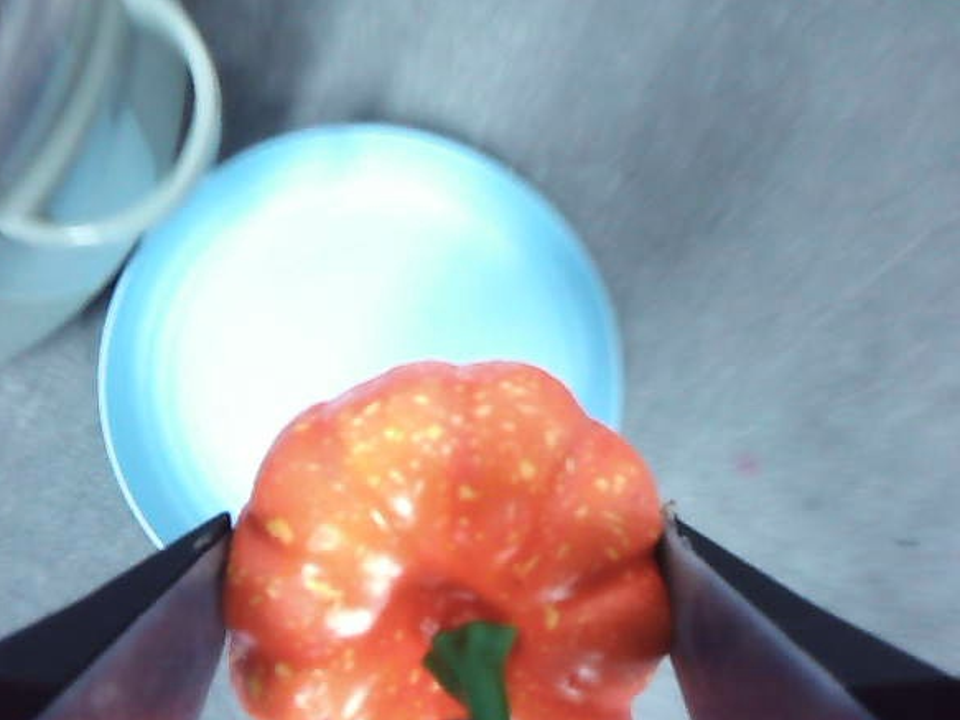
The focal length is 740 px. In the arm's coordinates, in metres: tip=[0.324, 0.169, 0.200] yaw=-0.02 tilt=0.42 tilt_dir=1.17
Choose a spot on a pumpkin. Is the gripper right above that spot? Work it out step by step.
Pumpkin: pixel (448, 565)
Where the gripper would land: (445, 533)
Gap right in the picture ≈ -0.005 m
Gap up in the picture ≈ 0.000 m
Picture right, in the arm's axes = (cos(yaw), sin(yaw)) = (cos(-0.02), sin(-0.02)) = (1.000, -0.020)
Picture up, in the arm's axes = (-sin(yaw), cos(yaw)) = (0.020, 1.000)
Move = gap right × picture right + gap up × picture up = -0.005 × (1.000, -0.020) + 0.000 × (0.020, 1.000) = (-0.005, 0.000) m
New position = tip + move = (0.324, 0.169) + (-0.005, 0.000) = (0.319, 0.169) m
Length of the move = √((-0.005)² + 0.000²) = 0.005 m
Lined up (within 0.02 m)? 0.005 < 0.02, so yes
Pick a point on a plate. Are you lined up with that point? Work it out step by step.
Plate: pixel (366, 310)
Where the gripper would land: (445, 533)
Gap right in the picture ≈ -0.004 m
Gap up in the picture ≈ 0.062 m
Picture right, in the arm's axes = (cos(yaw), sin(yaw)) = (cos(-0.02), sin(-0.02)) = (1.000, -0.020)
Picture up, in the arm's axes = (-sin(yaw), cos(yaw)) = (0.020, 1.000)
Move = gap right × picture right + gap up × picture up = -0.004 × (1.000, -0.020) + 0.062 × (0.020, 1.000) = (-0.003, 0.062) m
New position = tip + move = (0.324, 0.169) + (-0.003, 0.062) = (0.321, 0.231) m
Length of the move = √((-0.003)² + 0.062²) = 0.062 m
Lined up (within 0.02 m)? 0.062 ≥ 0.02, so no
